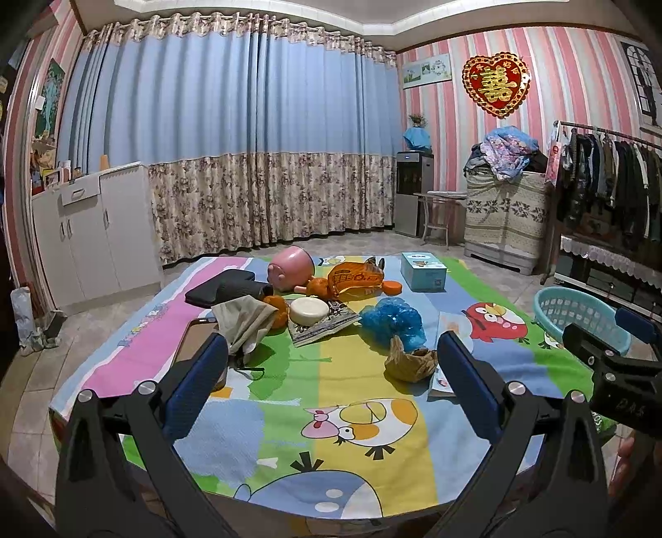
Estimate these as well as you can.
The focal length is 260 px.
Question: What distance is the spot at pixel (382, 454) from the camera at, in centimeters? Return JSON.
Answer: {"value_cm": 15.9}

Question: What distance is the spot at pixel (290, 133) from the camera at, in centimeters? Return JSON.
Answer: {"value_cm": 233.9}

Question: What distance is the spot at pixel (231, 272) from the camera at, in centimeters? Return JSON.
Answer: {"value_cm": 53.7}

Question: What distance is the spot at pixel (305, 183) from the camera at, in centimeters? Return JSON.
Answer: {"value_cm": 260.8}

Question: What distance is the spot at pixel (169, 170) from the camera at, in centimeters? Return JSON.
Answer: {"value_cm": 181.9}

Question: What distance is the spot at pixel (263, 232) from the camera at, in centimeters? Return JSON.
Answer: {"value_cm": 249.2}

